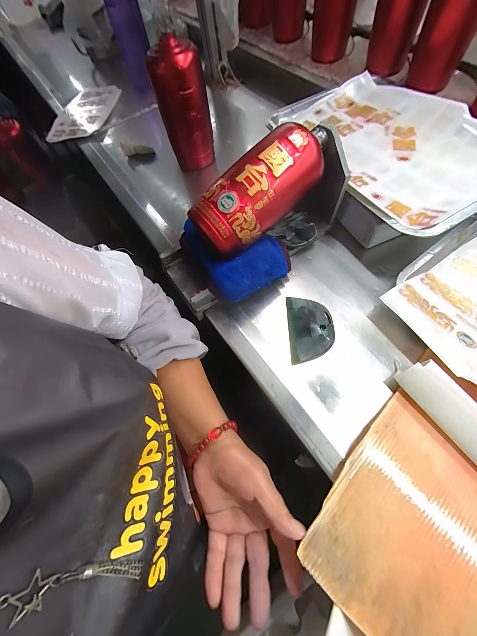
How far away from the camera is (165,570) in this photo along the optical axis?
201mm

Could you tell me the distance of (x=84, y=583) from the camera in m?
0.155

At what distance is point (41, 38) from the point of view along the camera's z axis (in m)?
1.080

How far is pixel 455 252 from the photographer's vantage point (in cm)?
35.1

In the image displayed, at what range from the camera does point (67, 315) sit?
0.195m

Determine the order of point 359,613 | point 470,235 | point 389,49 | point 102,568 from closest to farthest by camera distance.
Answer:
1. point 102,568
2. point 359,613
3. point 470,235
4. point 389,49

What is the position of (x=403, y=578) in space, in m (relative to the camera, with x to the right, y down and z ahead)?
(0.137, 0.217, 0.209)

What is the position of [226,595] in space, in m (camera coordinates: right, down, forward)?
(-0.011, 0.243, 0.221)

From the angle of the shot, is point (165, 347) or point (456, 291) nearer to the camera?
point (165, 347)

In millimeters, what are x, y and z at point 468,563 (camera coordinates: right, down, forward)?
(191, 204, 209)

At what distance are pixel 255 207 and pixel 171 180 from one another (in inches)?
16.19

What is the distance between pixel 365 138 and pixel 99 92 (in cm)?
71.6

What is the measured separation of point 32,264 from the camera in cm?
17.0

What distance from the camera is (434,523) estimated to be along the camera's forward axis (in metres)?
0.223

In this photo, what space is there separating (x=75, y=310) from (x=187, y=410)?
0.151 metres

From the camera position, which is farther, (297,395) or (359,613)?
(297,395)

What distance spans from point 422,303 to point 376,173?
21.0cm

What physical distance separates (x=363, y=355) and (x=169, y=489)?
254 millimetres

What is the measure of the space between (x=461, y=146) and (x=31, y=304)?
0.584 meters

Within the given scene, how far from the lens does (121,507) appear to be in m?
0.177

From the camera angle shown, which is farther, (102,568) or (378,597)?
(378,597)

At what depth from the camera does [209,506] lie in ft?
0.863

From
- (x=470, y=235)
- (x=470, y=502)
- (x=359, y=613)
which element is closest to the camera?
(x=359, y=613)
